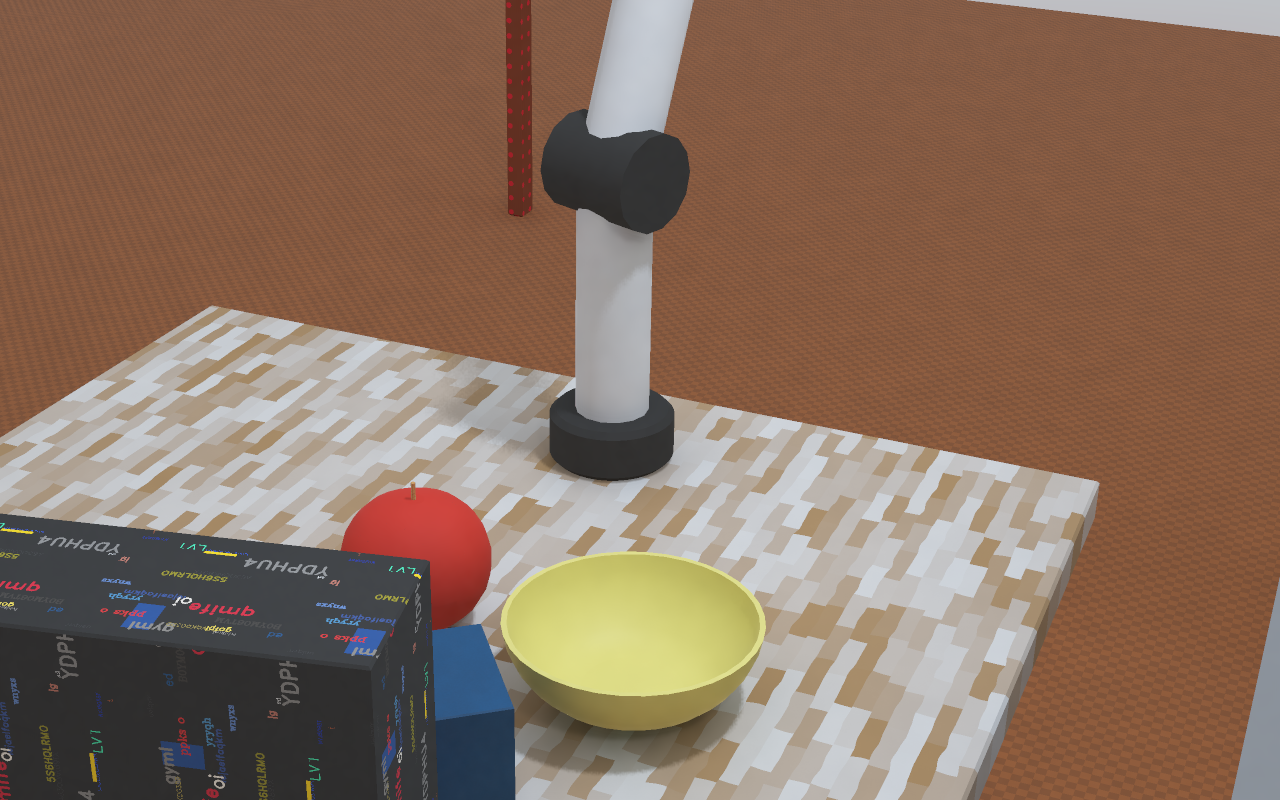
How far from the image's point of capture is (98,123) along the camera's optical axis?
404.7cm

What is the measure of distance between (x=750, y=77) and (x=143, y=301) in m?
1.767

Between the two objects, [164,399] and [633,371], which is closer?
[633,371]

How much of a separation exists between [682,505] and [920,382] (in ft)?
5.984

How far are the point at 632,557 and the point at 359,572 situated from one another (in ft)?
1.735

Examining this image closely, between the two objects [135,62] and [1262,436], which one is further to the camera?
[135,62]

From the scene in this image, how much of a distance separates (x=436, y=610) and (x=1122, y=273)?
8.473 feet

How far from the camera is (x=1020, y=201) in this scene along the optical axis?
3.715m

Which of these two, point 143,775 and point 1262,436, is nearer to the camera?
point 143,775

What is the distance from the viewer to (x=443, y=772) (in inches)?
34.67

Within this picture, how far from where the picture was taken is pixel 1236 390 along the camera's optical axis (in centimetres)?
295.9

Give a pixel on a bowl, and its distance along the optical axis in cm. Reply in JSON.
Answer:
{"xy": [632, 638], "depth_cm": 104.0}

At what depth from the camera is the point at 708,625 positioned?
3.381 feet

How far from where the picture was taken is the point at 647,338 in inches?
47.40

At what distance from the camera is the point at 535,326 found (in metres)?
3.130

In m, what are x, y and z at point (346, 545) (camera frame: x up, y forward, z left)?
(-0.079, 1.030, 0.160)

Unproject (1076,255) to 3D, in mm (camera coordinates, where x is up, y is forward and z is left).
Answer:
(264, 3462, -799)

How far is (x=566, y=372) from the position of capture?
2973 mm
